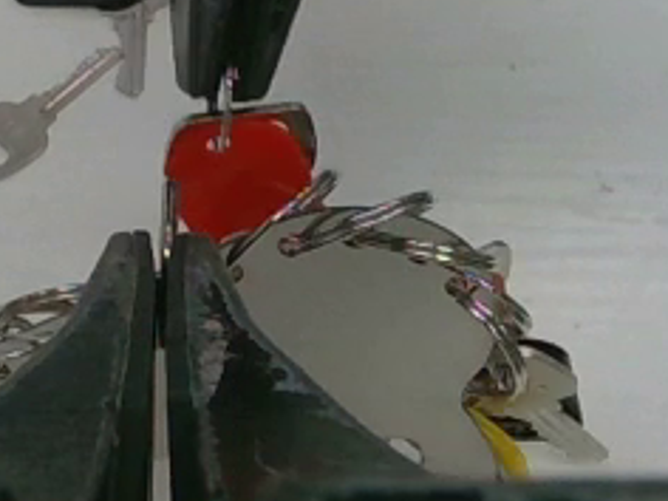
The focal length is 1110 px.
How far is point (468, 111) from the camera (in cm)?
27.5
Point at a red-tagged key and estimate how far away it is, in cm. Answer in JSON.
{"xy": [230, 185], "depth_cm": 15.9}
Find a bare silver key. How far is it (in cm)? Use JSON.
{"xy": [9, 134], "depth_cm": 31.1}
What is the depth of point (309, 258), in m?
0.146
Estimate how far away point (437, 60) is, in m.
0.288
